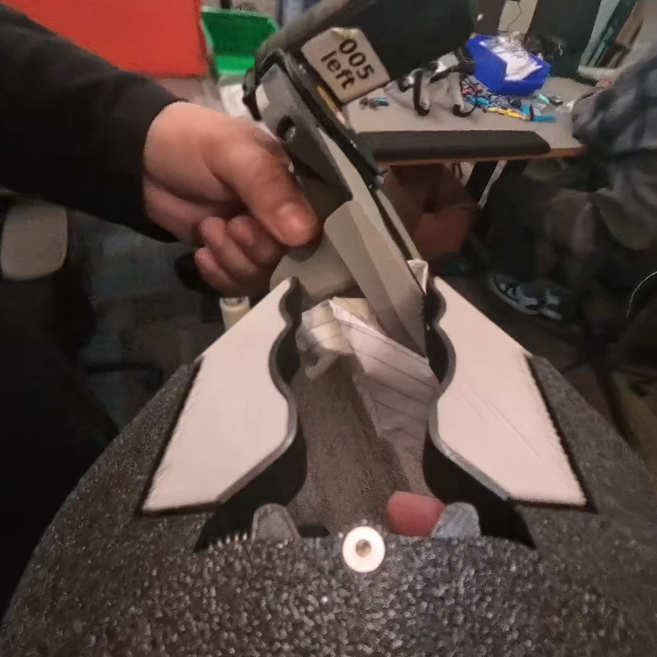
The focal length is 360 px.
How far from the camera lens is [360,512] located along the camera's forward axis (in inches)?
41.50

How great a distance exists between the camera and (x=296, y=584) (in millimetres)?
50

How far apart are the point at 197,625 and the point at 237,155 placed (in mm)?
165

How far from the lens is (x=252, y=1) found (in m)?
1.980

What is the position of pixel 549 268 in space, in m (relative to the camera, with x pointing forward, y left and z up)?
(1.248, -0.823, 0.224)

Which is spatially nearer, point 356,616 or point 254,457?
point 356,616

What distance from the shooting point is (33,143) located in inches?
8.40

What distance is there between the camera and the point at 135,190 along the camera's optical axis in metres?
0.218

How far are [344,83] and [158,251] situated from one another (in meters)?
1.571

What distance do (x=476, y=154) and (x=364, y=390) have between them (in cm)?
104.2

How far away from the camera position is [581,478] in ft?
0.203

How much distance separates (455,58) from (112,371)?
144.5 cm

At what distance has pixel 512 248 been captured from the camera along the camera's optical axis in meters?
1.376

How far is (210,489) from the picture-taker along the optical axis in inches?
2.62

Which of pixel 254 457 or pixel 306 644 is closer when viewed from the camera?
pixel 306 644

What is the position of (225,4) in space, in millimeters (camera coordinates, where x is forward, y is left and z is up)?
(1877, 512, 1668)

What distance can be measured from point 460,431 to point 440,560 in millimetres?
27

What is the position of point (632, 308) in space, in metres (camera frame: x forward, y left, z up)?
(0.917, -0.851, 0.056)

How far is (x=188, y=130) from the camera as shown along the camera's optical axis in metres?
0.180

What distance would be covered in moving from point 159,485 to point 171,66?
119.5cm
